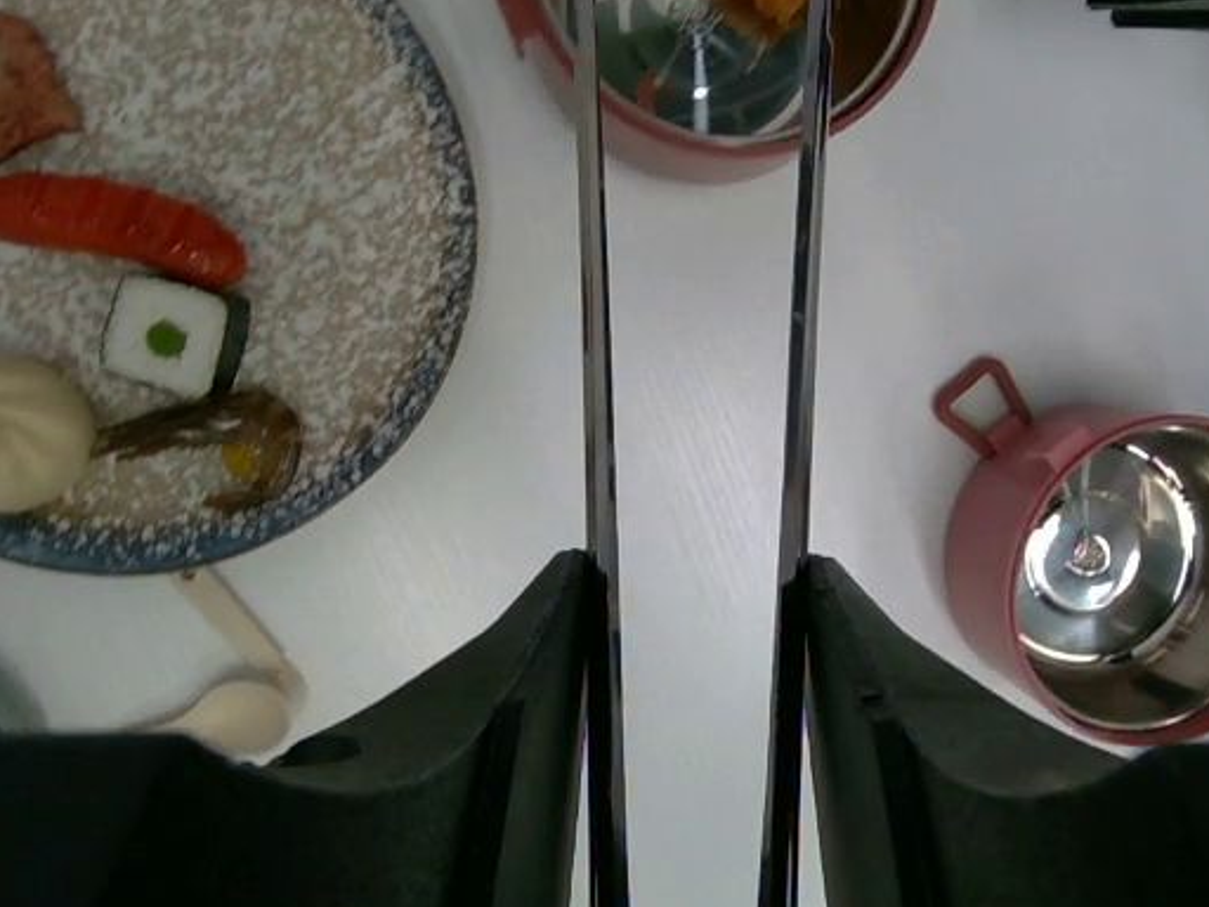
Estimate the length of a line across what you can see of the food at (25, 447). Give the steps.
Actual size ≈ 5.7 cm
Edges: (25, 360), (25, 511)
Size in pixels = 511 − 360 = 151 px
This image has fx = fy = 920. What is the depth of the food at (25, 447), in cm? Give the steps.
Distance = focal length × actual size / size in pixels = 920 × 5.7 / 151 = 34.7 cm
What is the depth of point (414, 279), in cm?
37.5
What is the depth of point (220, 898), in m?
0.039
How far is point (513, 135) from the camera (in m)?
0.384
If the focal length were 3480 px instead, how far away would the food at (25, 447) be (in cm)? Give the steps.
Distance = focal length × actual size / size in pixels = 3480 × 5.7 / 151 = 131.4 cm
